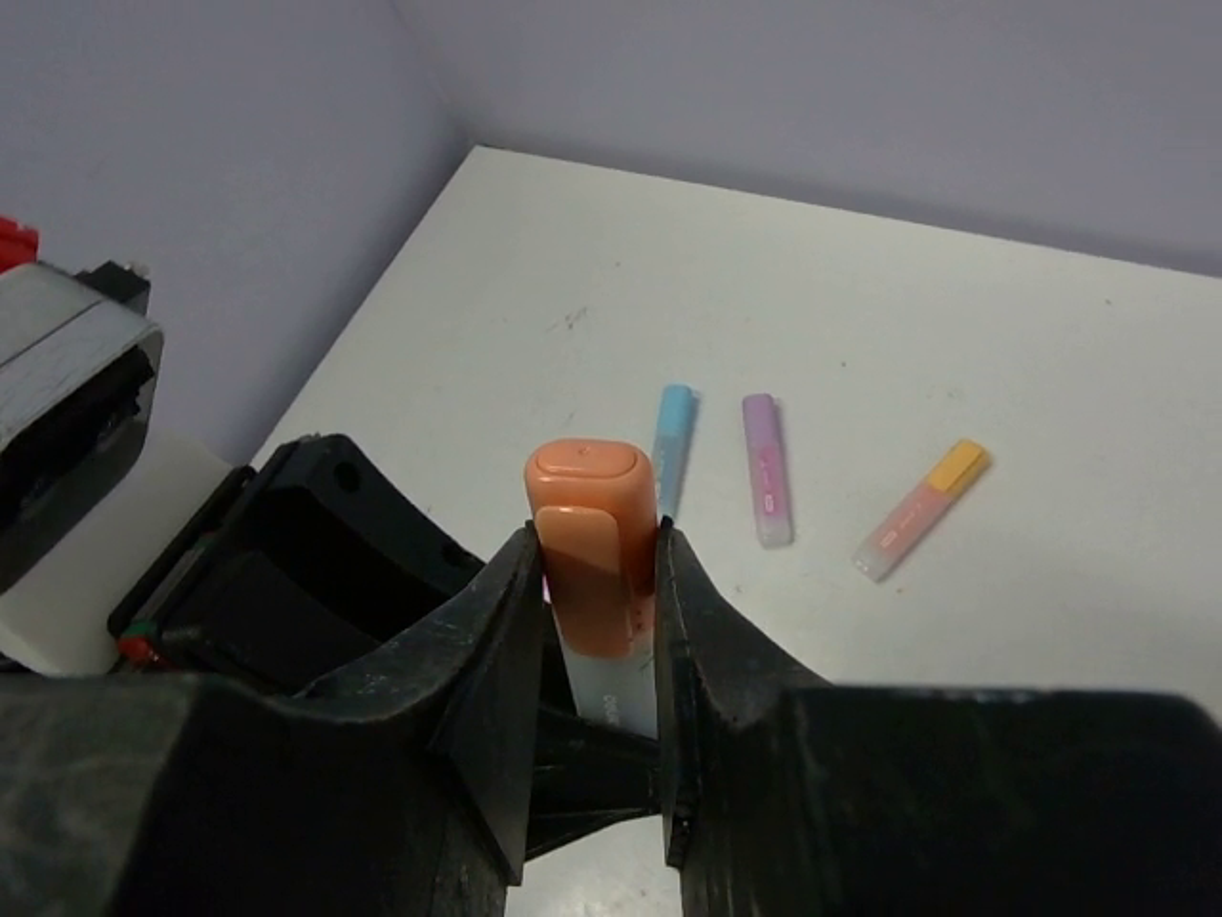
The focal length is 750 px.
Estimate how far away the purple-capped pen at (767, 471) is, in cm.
57.7
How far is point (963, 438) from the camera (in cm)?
52.8
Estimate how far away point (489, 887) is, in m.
0.090
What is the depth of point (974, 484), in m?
0.512
